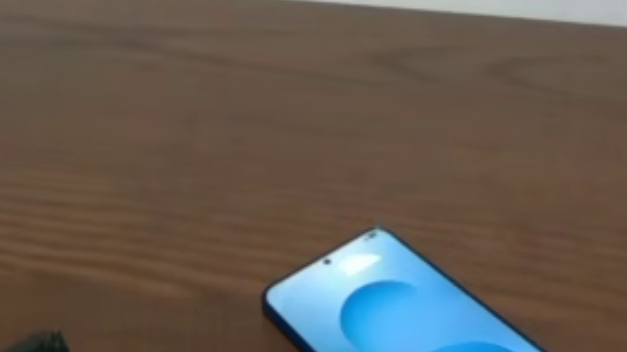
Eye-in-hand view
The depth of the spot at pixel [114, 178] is 40.7 centimetres.
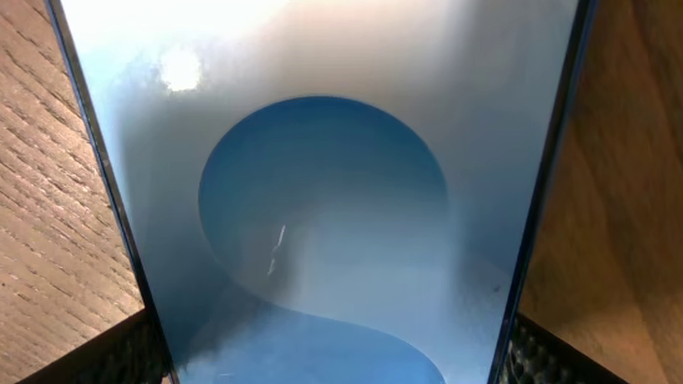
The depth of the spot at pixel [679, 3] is 6.3 centimetres.
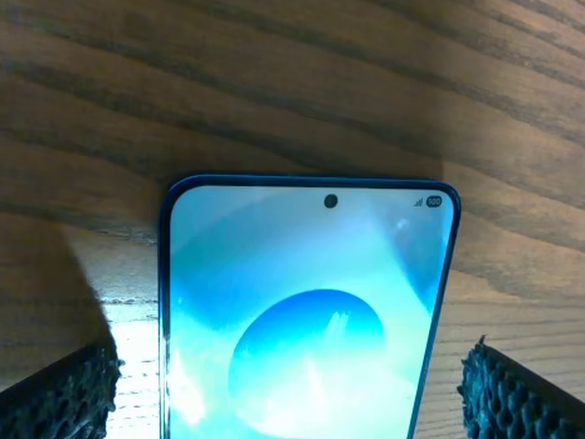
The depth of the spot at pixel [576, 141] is 12.7 centimetres.
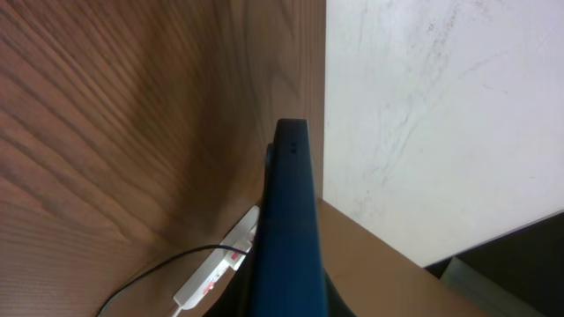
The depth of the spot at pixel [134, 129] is 23.2 centimetres.
